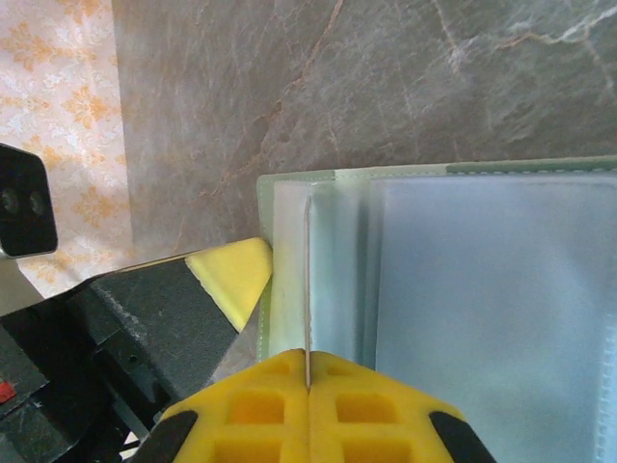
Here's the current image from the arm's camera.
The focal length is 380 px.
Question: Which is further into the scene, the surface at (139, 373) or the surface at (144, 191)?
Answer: The surface at (144, 191).

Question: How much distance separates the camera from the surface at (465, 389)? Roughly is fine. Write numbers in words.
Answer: Eighty-eight millimetres.

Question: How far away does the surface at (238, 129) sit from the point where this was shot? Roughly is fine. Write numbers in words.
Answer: One hundred ninety-five millimetres.

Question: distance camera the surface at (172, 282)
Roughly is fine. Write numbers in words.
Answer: One hundred thirty-six millimetres.

